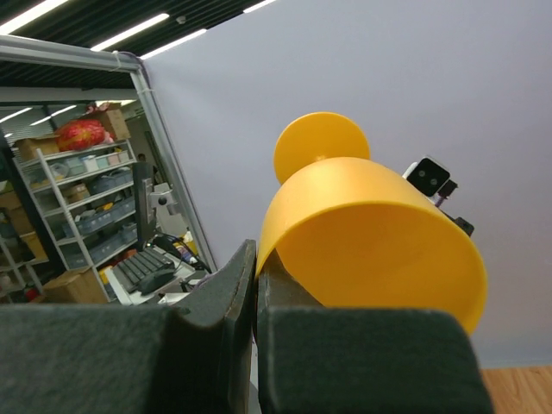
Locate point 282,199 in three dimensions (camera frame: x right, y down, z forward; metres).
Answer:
(0.004, -0.002, 0.140)

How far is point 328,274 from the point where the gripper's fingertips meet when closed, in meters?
0.05

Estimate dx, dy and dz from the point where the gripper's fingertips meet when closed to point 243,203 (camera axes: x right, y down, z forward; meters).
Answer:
(-0.071, -0.022, 0.729)

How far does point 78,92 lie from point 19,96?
741 millimetres

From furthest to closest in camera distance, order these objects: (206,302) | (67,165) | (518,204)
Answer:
1. (67,165)
2. (518,204)
3. (206,302)

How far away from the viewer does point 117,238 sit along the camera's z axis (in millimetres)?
4262

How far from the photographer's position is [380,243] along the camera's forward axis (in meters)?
0.17

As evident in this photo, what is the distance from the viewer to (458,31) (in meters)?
0.64

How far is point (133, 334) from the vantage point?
3.2 centimetres

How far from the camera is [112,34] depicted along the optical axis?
3.43 meters

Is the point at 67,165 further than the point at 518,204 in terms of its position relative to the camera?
Yes

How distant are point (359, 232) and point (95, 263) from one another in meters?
4.40

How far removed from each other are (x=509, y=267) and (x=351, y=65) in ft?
1.91

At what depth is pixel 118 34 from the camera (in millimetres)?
3492

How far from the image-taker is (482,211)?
2.422ft

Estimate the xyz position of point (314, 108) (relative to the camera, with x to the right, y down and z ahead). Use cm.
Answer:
(9.2, -21.8, 75.8)

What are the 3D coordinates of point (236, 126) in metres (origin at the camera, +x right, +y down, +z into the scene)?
(-0.090, -0.191, 0.820)

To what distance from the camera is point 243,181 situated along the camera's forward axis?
859 mm

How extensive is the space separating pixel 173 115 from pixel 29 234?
393.7 centimetres

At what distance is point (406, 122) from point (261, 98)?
1.076 feet

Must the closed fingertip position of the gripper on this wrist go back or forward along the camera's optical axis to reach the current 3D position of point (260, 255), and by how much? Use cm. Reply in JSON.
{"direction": "back", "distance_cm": 3.3}

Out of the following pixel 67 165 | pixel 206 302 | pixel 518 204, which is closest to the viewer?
pixel 206 302

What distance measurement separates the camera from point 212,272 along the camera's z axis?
948mm

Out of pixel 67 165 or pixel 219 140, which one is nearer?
pixel 219 140

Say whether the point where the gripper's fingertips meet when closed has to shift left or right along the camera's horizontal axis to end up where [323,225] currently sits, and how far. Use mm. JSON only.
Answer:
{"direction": "right", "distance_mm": 33}

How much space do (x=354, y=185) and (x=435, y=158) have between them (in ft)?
2.28

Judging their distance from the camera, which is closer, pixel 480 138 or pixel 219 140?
pixel 480 138
